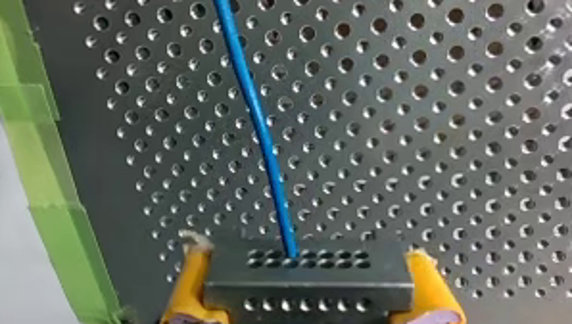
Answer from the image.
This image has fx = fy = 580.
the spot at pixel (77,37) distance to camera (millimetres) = 353
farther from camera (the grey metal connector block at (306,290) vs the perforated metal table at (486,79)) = perforated metal table
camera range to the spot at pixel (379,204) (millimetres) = 371
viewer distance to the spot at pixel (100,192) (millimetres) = 406
